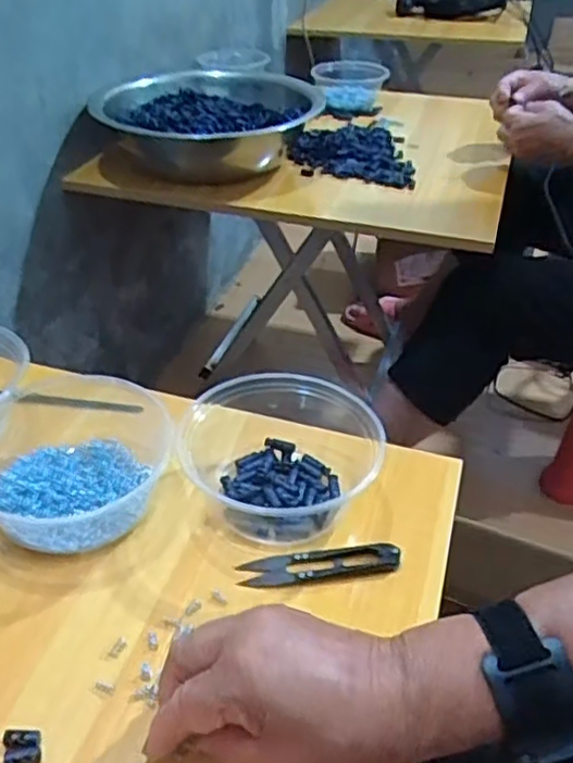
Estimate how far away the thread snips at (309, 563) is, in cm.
45.8
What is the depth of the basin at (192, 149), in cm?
102.9
